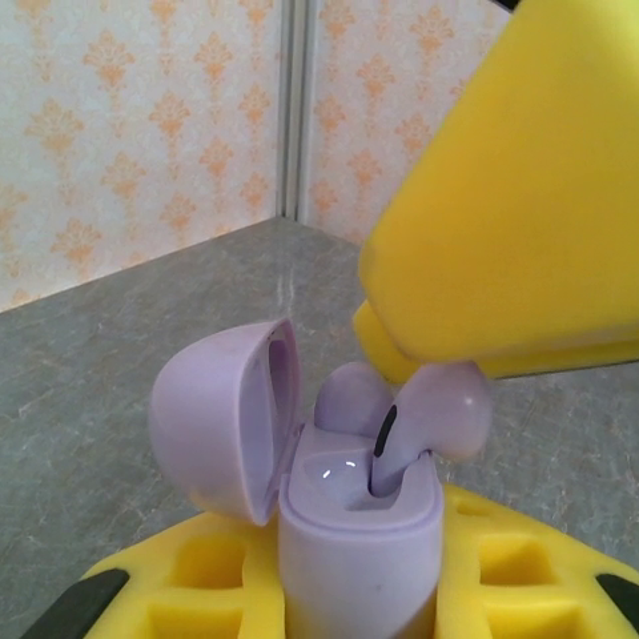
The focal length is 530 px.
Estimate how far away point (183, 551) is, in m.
0.070
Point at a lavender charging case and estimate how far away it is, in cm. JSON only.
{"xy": [361, 555], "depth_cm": 5.7}
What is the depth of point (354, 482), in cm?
7.1
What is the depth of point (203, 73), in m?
0.646
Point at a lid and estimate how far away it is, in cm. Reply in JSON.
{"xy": [224, 431], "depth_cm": 6.2}
